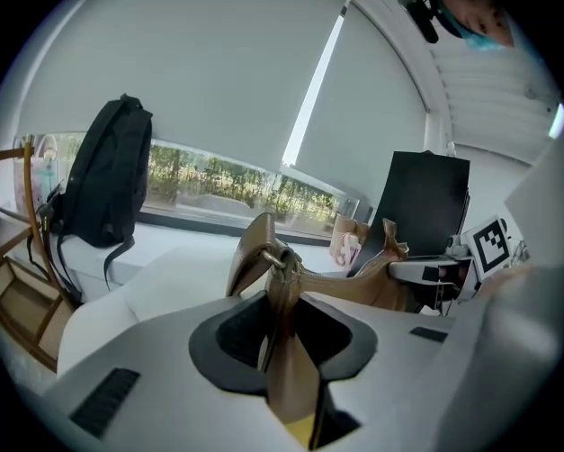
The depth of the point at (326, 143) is 23 inches.
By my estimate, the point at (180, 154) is 21 inches from the camera.
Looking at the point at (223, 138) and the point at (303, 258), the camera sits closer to the point at (223, 138).
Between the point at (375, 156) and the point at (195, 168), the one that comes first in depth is the point at (195, 168).
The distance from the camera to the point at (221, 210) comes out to 29 inches.
